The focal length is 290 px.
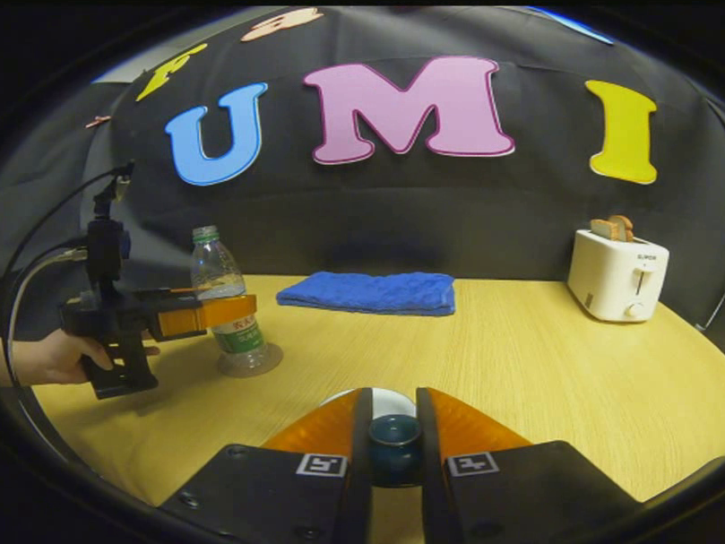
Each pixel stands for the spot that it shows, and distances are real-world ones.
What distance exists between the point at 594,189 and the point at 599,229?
97mm

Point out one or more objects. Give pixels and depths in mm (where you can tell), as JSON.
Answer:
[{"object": "cup", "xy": [377, 399]}, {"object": "dark lid", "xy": [394, 446], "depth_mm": 89}, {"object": "coaster", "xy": [250, 363], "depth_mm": 337}]

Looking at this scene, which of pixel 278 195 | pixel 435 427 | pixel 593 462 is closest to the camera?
pixel 435 427

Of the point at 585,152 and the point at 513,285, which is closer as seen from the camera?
the point at 585,152

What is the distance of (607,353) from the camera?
27.1 cm

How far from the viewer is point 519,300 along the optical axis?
0.471 meters

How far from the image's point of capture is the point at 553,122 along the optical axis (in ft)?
1.211

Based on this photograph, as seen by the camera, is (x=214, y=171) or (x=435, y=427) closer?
(x=435, y=427)

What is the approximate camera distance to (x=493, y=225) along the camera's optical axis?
51.6 cm

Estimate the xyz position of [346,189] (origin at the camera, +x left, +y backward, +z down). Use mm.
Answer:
(35, -558, -188)

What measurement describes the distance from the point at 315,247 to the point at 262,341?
0.339m

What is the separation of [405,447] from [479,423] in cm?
3.1

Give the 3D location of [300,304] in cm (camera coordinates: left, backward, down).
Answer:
(11.8, -53.4, 6.8)

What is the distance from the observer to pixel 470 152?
45.2 cm

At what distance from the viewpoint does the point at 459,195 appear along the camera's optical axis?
0.505 meters

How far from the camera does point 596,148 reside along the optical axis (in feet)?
1.177

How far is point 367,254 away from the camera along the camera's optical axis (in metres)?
0.619

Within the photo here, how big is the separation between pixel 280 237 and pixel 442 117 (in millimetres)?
456
